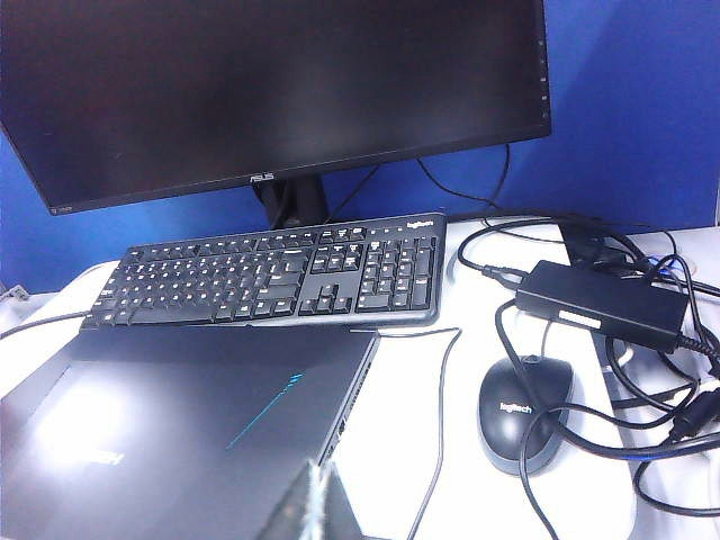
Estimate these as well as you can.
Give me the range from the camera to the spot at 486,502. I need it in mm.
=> Around 321 millimetres.
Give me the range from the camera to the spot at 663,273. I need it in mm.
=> Around 526 millimetres.
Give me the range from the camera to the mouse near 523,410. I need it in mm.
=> Around 331 millimetres.
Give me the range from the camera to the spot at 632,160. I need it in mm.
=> Around 622 millimetres.
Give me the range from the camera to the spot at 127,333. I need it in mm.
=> Around 563 millimetres.
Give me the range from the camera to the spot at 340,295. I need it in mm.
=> Around 536 millimetres.
